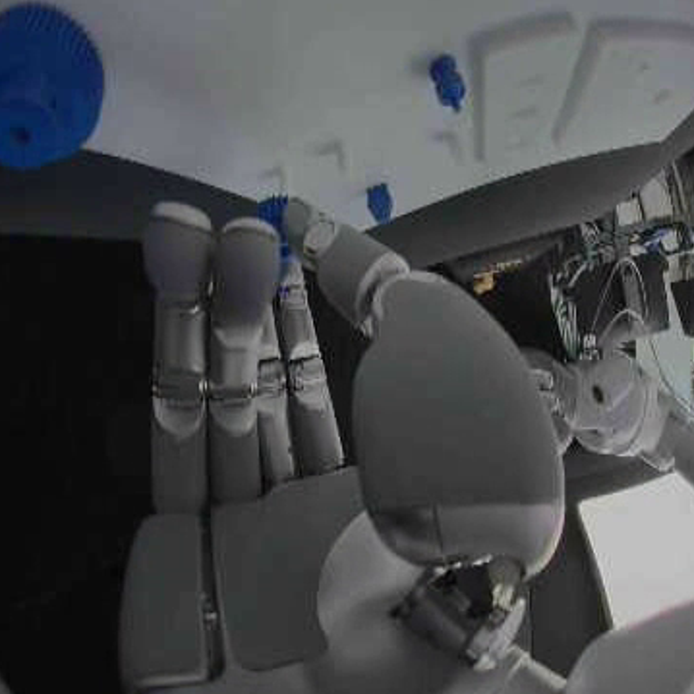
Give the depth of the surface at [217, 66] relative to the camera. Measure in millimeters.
69mm
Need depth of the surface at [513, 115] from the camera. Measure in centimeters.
11.3cm
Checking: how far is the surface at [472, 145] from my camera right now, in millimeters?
153mm
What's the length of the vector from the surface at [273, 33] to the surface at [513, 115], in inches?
5.5in
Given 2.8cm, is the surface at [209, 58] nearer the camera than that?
nope
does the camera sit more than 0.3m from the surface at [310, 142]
nope
